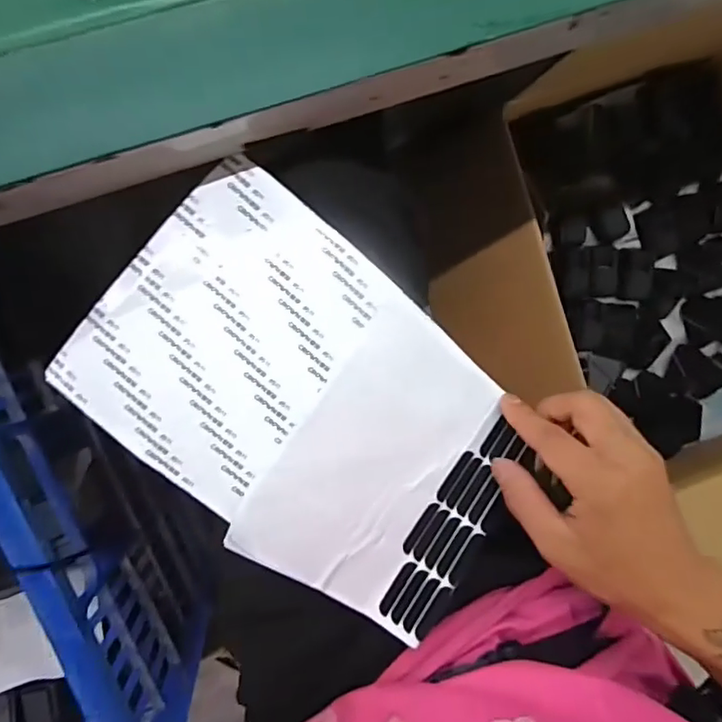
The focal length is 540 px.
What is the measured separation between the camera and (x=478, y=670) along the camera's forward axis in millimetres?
336

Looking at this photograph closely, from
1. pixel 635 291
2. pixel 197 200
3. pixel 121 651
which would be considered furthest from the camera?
pixel 635 291

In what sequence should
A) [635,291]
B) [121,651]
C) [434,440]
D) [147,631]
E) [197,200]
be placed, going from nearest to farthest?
[197,200] < [434,440] < [121,651] < [147,631] < [635,291]

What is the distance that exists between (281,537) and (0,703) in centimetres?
38.0

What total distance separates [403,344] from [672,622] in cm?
20.8

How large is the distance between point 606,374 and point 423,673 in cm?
48.8

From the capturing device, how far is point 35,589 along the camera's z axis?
0.339 m

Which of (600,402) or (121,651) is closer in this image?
(600,402)

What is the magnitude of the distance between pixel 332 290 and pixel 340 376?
49mm

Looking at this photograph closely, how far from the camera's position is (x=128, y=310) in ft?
0.974

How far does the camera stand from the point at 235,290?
0.985 feet

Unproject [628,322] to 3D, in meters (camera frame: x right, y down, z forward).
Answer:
(0.361, -0.052, 0.733)

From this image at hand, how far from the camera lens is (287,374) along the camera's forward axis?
12.07 inches

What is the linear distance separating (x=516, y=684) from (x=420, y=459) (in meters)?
0.141

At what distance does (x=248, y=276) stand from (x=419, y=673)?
0.878 feet

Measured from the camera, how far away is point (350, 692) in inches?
13.34

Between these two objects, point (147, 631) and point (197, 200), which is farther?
point (147, 631)

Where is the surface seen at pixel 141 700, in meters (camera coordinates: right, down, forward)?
(-0.174, 0.269, 0.430)

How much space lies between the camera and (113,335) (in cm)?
29.7

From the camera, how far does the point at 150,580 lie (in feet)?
1.785

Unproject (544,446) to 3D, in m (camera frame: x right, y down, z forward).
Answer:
(0.107, 0.050, 0.318)

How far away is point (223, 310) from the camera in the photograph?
0.300 meters
